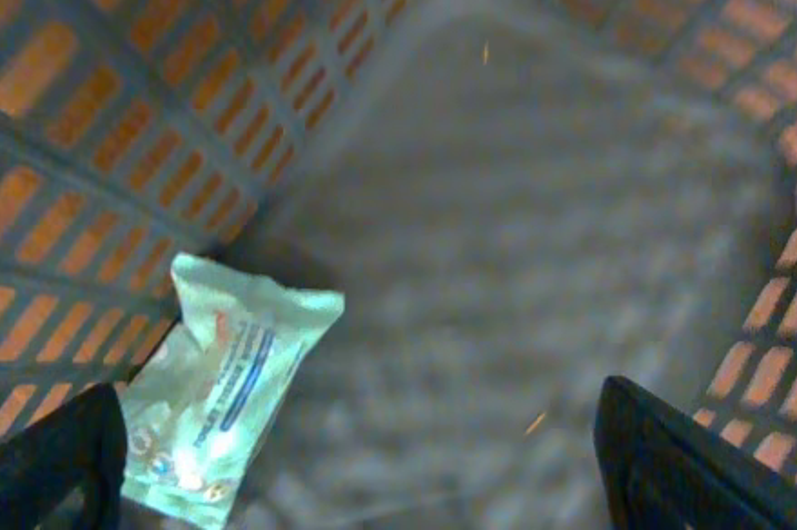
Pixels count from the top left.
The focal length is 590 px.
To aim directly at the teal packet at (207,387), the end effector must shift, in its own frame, down.
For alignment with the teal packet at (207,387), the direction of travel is left.
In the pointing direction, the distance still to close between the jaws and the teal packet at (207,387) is 5 inches.
